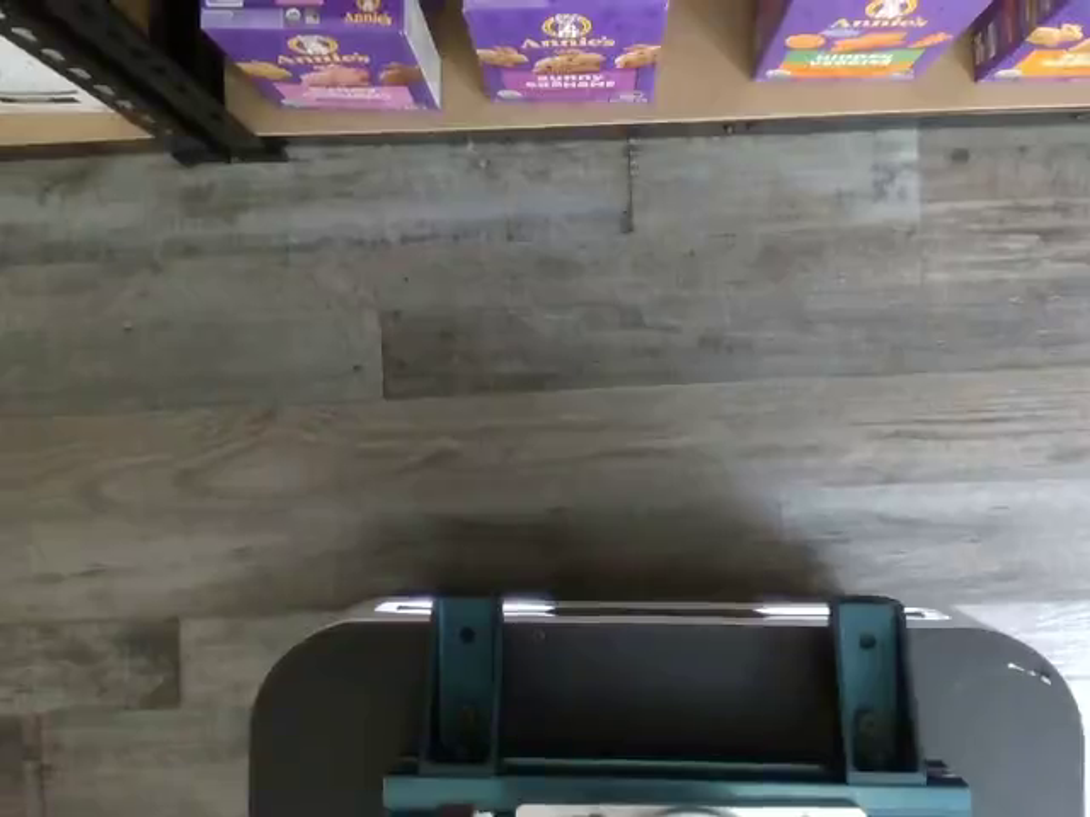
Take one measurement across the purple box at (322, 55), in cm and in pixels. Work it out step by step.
Physical size: about 16.2 cm
Endpoints: (227, 55), (436, 55)
Size in pixels = 436 - 227 = 209 px
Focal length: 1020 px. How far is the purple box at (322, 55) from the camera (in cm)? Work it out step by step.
Distance from the camera = focal length * physical size / size in pixels = 1020 * 16.2 / 209 = 79.1 cm
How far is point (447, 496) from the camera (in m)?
0.956
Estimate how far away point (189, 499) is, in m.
0.965
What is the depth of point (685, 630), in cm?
62.6
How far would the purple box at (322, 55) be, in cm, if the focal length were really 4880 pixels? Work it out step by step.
Distance from the camera = focal length * physical size / size in pixels = 4880 * 16.2 / 209 = 378.3 cm
